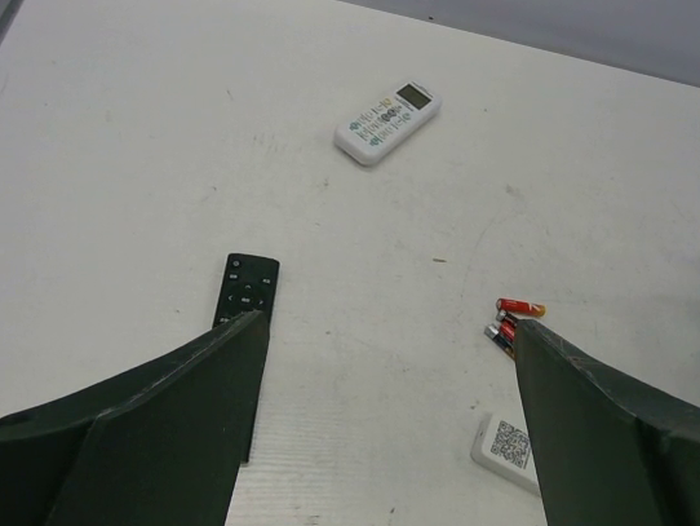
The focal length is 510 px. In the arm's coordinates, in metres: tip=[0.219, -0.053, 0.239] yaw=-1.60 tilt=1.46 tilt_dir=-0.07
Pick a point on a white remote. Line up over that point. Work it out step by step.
White remote: pixel (372, 133)
Going straight down, the gripper lands at: (300, 473)
Gap right in the picture ≈ 0.028 m
Gap up in the picture ≈ 0.299 m
Picture right, in the arm's axes = (cos(yaw), sin(yaw)) = (cos(-1.60), sin(-1.60)) = (-0.029, -1.000)
Picture up, in the arm's axes = (-sin(yaw), cos(yaw)) = (1.000, -0.029)
Move = gap right × picture right + gap up × picture up = 0.028 × (-0.029, -1.000) + 0.299 × (1.000, -0.029) = (0.298, -0.037) m
Target = tip + move = (0.219, -0.053) + (0.298, -0.037) = (0.517, -0.090) m
Distance to move = √(0.298² + (-0.037)²) = 0.300 m
Lined up already (within 0.02 m)? 0.300 ≥ 0.02, so no
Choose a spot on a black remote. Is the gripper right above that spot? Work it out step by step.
Black remote: pixel (248, 283)
Going straight down, the gripper lands at: (300, 473)
Gap right in the picture ≈ -0.055 m
Gap up in the picture ≈ 0.125 m
Picture right, in the arm's axes = (cos(yaw), sin(yaw)) = (cos(-1.60), sin(-1.60)) = (-0.029, -1.000)
Picture up, in the arm's axes = (-sin(yaw), cos(yaw)) = (1.000, -0.029)
Move = gap right × picture right + gap up × picture up = -0.055 × (-0.029, -1.000) + 0.125 × (1.000, -0.029) = (0.127, 0.051) m
Target = tip + move = (0.219, -0.053) + (0.127, 0.051) = (0.346, -0.002) m
Distance to move = √(0.127² + 0.051²) = 0.137 m
Lined up (within 0.02 m)? 0.137 ≥ 0.02, so no
